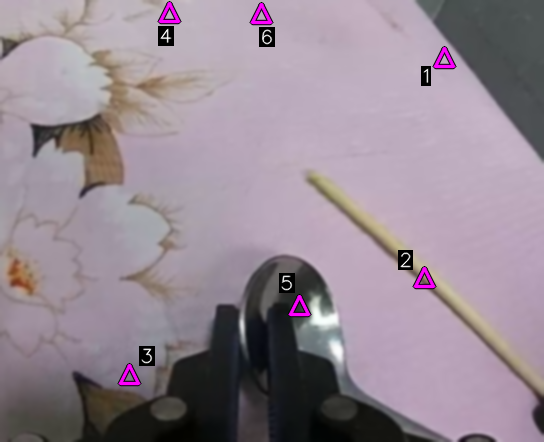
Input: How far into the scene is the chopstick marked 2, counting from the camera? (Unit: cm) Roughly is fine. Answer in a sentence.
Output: The photo places the chopstick marked 2 at a depth of 16 centimeters.
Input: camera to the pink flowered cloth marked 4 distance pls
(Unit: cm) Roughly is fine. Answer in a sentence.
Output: Along the camera's viewing axis, the pink flowered cloth marked 4 is 20 centimeters out.
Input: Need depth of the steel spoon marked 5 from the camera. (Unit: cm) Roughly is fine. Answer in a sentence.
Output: The steel spoon marked 5 lies at roughly 12 centimeters from the camera.
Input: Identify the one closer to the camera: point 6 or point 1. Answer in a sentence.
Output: Comparing point 6 and point 1, the smaller distance from the camera belongs to point 6.
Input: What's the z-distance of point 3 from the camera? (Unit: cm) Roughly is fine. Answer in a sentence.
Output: Point 3 is at a depth of 11 centimeters.
